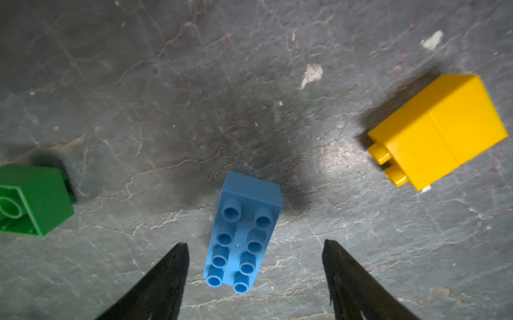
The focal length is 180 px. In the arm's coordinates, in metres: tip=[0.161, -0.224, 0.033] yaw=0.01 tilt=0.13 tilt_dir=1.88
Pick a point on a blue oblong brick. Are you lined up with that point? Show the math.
Blue oblong brick: pixel (242, 233)
Spot straight below the gripper: (256, 254)
Gap right in the picture: about -0.008 m
Gap up in the picture: about 0.010 m
Picture right, in the arm's axes = (cos(yaw), sin(yaw)) = (cos(0.01), sin(0.01)) = (1.000, 0.010)
Picture up, in the arm's axes = (-sin(yaw), cos(yaw)) = (-0.010, 1.000)
Move = gap right * picture right + gap up * picture up = -0.008 * (1.000, 0.010) + 0.010 * (-0.010, 1.000) = (-0.008, 0.010) m
Target = tip + move = (0.161, -0.224) + (-0.008, 0.010) = (0.153, -0.214) m
Length of the move = sqrt((-0.008)^2 + 0.010^2) = 0.013 m
Lined up (within 0.02 m)? 0.013 < 0.02, so yes
